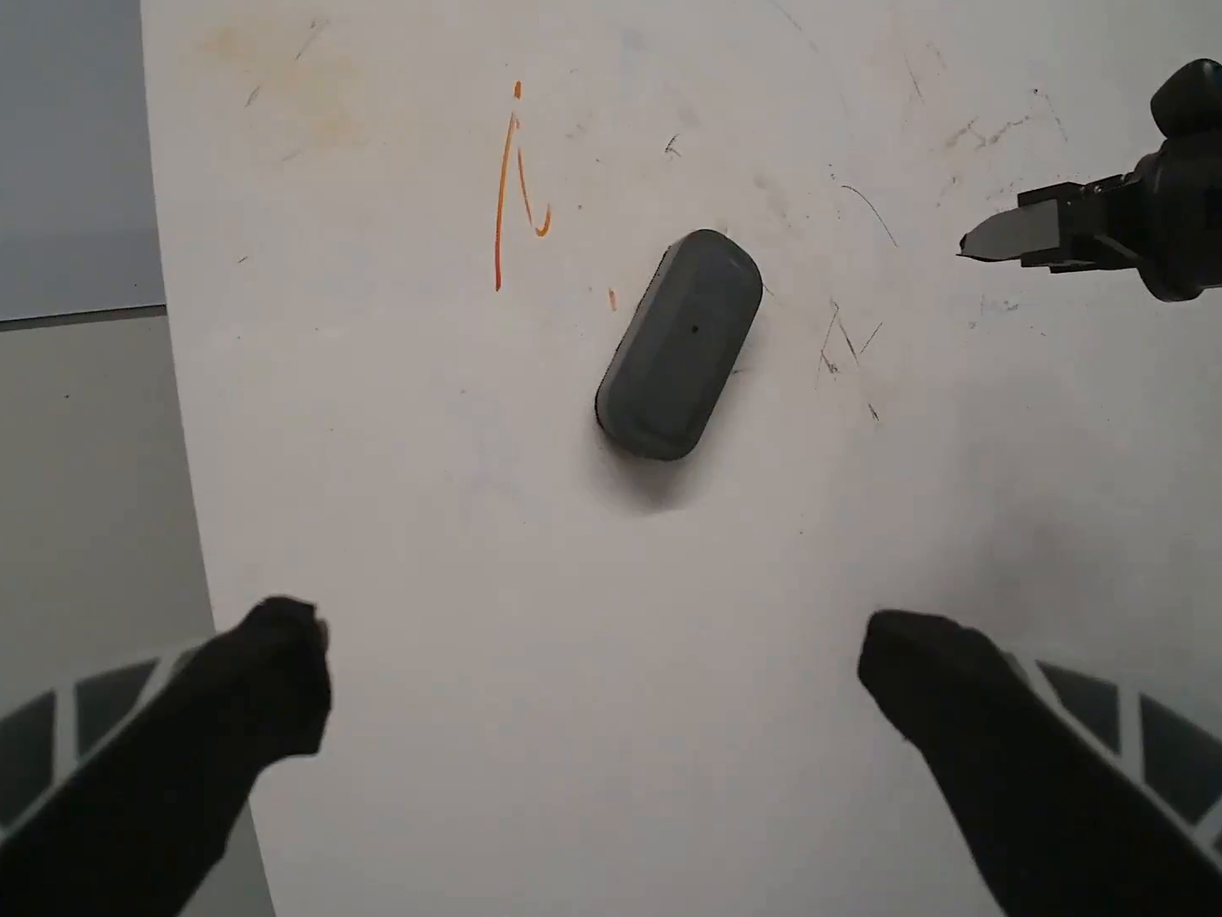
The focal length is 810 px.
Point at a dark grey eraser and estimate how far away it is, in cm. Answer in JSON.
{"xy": [668, 371], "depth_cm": 41.5}
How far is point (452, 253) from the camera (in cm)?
39.1
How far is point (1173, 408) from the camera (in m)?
0.665
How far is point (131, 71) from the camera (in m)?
0.572
